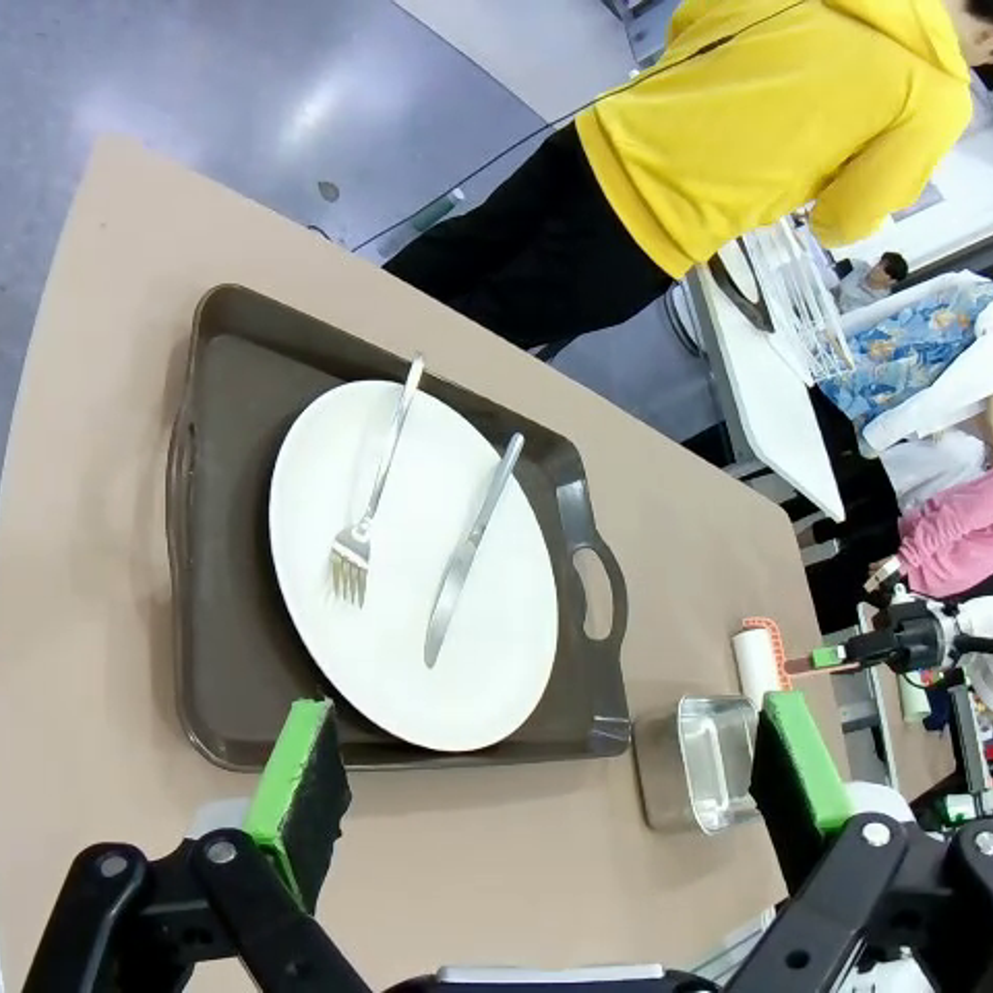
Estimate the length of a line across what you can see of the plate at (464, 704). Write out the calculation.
Real span ≈ 25.1 cm
Edge pixels: (327, 394), (499, 738)
Span in the image = √((499 - 327)² + (738 - 394)²) = 385 px
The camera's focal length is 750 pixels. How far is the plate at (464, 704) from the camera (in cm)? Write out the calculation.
Depth = focal length · real span / span in the image = 750 · 25.1 / 385 = 48.9 cm
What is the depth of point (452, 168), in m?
2.490
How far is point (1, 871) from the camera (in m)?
0.236
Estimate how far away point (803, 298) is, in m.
1.925
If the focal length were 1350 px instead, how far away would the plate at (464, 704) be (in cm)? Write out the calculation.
Depth = focal length · real span / span in the image = 1350 · 25.1 / 385 = 88.0 cm
